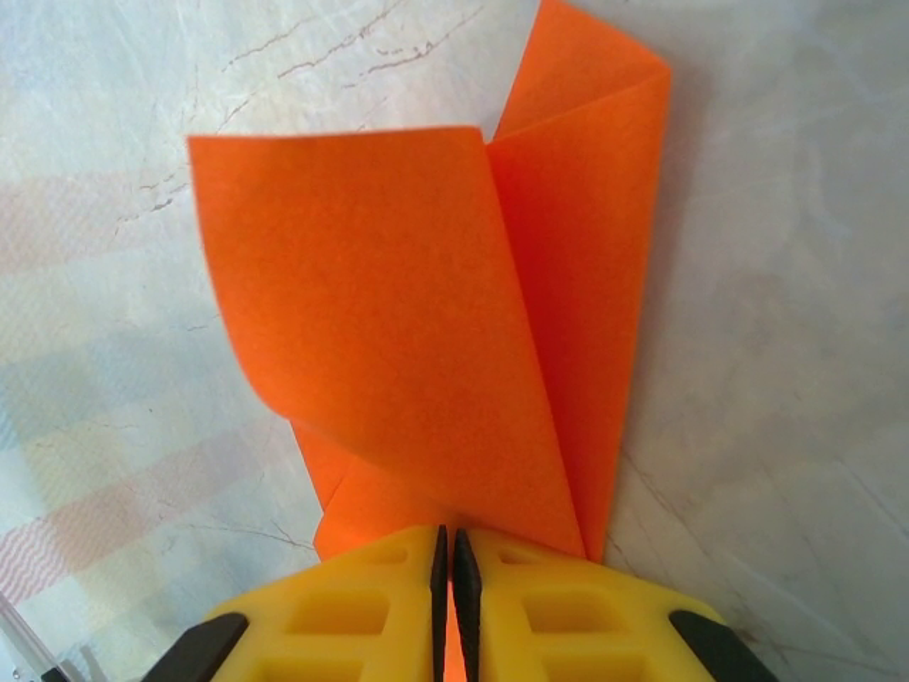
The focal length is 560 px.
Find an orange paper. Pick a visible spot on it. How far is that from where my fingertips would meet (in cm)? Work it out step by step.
Where the fingertips would meet: at (456, 553), depth: about 9.3 cm
Orange paper: at (428, 290), depth: about 6.8 cm
Forward = object depth - fingertip depth = 6.8 - 9.3 = -2.5 cm
Right of the fingertips: about -0.4 cm
Down from the fingertips: about -4.1 cm
Distance = sqrt(forward^2 + right^2 + down^2) = sqrt((-2.5)^2 + (-0.4)^2 + (-4.1)^2) = 4.8 cm
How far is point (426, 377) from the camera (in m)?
0.072
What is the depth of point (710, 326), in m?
0.058
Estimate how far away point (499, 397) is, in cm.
7.1
